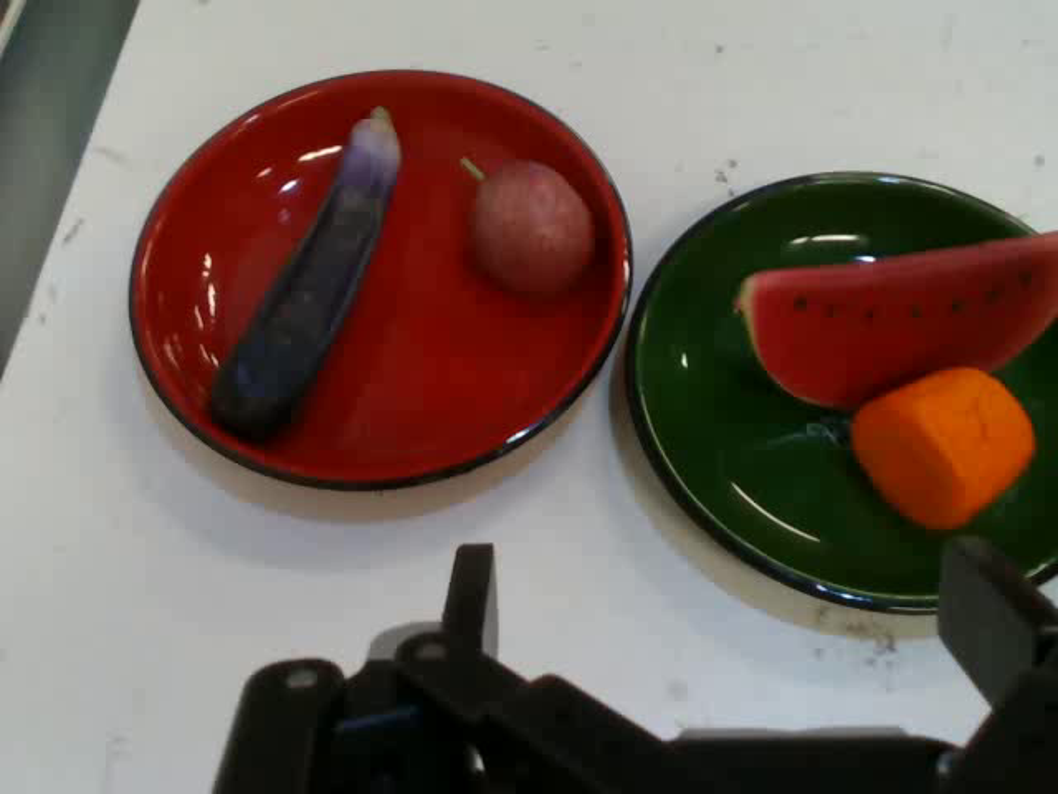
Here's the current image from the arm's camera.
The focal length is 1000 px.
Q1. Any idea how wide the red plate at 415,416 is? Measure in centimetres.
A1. 23.9 centimetres, roughly.

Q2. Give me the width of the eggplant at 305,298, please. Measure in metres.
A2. Close to 0.036 metres.

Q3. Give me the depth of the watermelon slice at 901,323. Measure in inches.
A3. I'd say 16.4 inches.

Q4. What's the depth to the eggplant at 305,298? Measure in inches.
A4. 18.4 inches from the camera.

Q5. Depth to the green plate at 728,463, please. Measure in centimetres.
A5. Approximately 45.3 centimetres.

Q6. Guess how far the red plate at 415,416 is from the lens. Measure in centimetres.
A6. The depth is 48.0 centimetres.

